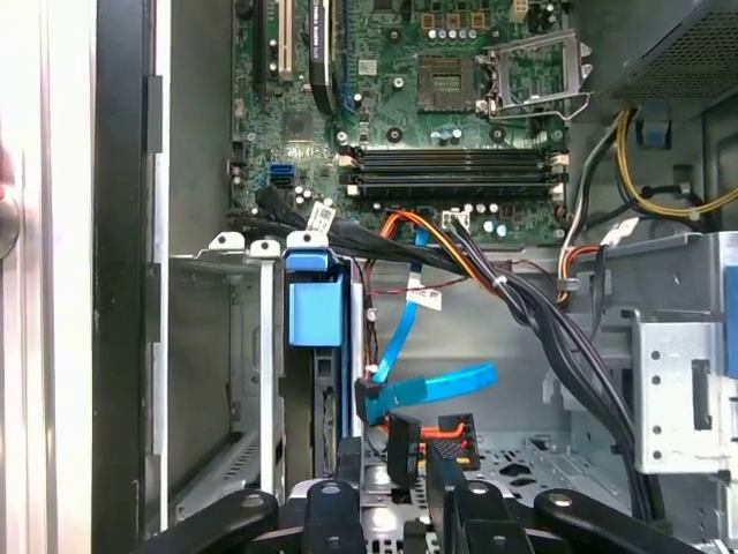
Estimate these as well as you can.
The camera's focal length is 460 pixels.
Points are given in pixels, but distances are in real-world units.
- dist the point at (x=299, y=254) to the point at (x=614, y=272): 0.186 m.
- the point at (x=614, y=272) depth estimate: 0.262 m.
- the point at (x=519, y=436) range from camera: 0.342 m.
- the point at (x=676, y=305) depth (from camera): 0.211 m.
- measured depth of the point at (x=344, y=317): 0.199 m.
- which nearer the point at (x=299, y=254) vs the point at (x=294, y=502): The point at (x=294, y=502).
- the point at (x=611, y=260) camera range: 0.262 m.
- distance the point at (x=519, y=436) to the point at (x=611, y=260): 0.154 m.
